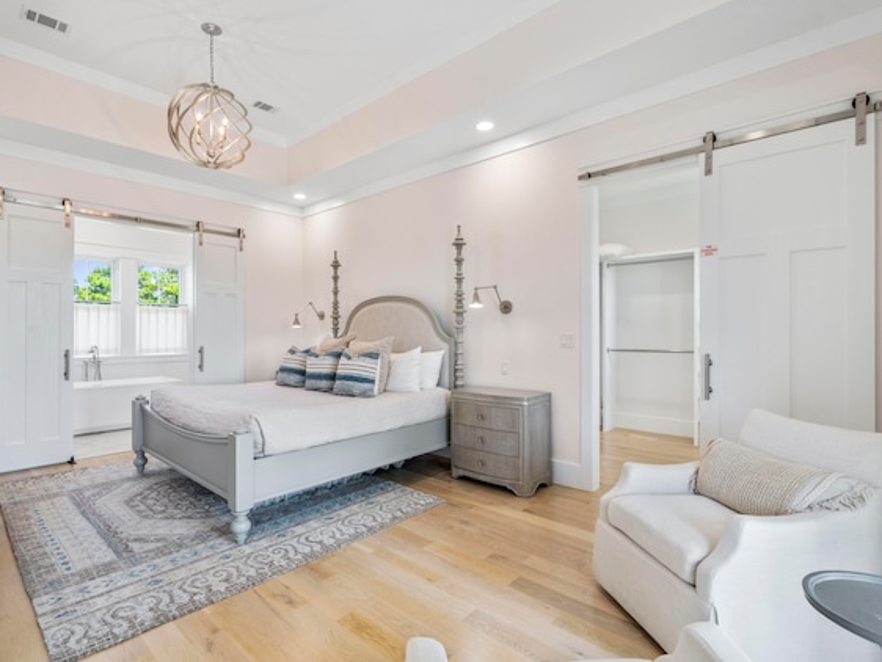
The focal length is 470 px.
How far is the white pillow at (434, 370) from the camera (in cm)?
422.7
